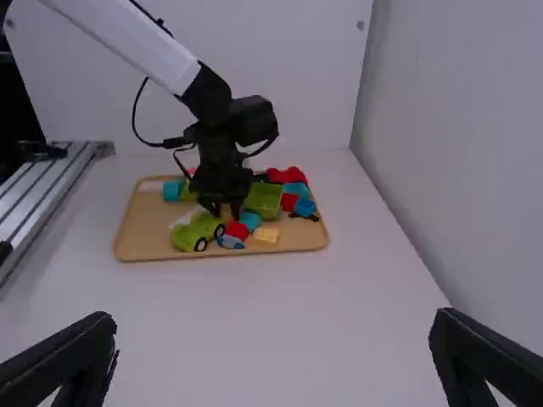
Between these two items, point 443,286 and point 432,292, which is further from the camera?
point 443,286

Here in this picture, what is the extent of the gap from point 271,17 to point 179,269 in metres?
0.56

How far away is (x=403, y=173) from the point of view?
26.44 inches

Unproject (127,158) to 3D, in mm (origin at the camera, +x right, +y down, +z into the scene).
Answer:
(-366, -123, 838)

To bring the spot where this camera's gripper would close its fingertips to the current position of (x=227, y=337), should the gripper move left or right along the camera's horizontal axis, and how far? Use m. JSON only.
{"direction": "left", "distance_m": 0.061}

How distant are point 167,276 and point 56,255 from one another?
0.665 feet

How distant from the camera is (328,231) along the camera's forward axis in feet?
2.08

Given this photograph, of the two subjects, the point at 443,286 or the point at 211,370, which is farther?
the point at 443,286

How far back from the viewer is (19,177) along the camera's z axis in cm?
69.1

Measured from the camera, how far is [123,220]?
2.055 ft

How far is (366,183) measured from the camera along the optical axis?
780mm

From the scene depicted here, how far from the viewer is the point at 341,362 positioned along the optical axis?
1.393 ft

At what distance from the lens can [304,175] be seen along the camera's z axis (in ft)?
2.45

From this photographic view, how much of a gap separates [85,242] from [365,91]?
0.71m

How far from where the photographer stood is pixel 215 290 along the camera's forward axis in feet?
1.68

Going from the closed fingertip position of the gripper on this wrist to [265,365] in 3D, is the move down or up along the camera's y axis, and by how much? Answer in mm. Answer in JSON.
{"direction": "down", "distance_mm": 165}

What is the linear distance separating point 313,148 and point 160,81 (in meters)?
0.56

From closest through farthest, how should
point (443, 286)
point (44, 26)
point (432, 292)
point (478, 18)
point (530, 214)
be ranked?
point (530, 214)
point (478, 18)
point (432, 292)
point (443, 286)
point (44, 26)

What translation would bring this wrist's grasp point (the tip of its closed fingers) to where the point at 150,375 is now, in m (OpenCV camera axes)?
(-0.150, 0.170, 0.308)

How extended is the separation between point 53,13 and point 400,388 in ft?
2.93

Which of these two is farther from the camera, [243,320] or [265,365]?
[243,320]

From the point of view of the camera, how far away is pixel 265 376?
1.336ft

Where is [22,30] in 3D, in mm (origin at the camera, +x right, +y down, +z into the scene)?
(-513, -362, 677)

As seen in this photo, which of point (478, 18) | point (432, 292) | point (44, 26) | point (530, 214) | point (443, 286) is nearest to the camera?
point (530, 214)

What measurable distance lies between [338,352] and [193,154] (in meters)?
0.62

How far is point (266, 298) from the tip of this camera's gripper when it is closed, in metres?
0.42

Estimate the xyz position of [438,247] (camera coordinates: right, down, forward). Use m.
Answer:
(0.285, 0.068, 0.570)
